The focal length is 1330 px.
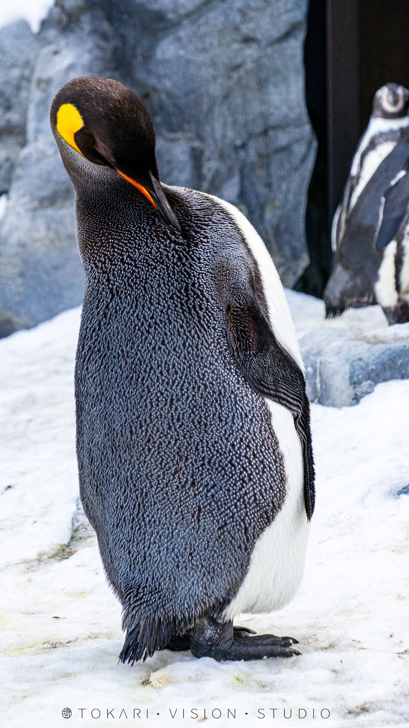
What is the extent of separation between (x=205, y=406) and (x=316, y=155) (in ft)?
30.3

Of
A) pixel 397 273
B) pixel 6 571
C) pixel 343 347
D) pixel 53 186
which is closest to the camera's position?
pixel 6 571

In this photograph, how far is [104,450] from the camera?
113 inches

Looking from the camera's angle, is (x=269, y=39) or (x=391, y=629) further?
(x=269, y=39)

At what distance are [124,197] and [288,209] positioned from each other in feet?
27.7

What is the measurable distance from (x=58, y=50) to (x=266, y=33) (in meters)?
1.65

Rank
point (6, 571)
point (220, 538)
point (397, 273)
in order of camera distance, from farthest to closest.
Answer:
point (397, 273) → point (6, 571) → point (220, 538)

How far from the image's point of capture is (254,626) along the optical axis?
3.39m

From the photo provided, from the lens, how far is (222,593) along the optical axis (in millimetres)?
2727

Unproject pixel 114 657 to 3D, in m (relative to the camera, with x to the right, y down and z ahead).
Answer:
(-0.19, 0.63, 2.86)

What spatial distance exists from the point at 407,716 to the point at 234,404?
2.59ft

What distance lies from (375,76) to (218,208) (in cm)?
909

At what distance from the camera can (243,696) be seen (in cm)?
241

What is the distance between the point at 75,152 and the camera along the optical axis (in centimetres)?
295

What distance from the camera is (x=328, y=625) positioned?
3141 millimetres

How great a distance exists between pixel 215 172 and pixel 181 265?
27.1 feet

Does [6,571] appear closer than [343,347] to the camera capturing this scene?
Yes

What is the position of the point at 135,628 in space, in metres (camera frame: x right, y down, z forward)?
(-0.14, 0.53, 2.68)

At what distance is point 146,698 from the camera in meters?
2.42

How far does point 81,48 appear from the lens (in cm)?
1020

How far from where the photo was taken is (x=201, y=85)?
1062 centimetres

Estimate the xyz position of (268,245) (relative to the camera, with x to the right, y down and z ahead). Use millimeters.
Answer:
(552, -1017, 11391)
